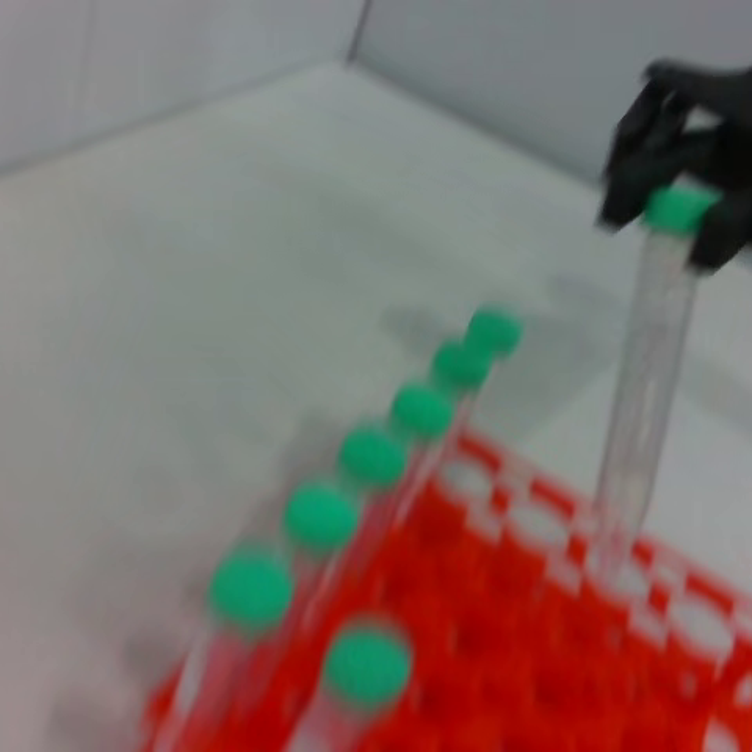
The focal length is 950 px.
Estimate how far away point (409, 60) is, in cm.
86.0
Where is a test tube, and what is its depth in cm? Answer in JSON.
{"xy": [368, 658], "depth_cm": 22.8}
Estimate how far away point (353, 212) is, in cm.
65.1
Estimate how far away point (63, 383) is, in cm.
43.1
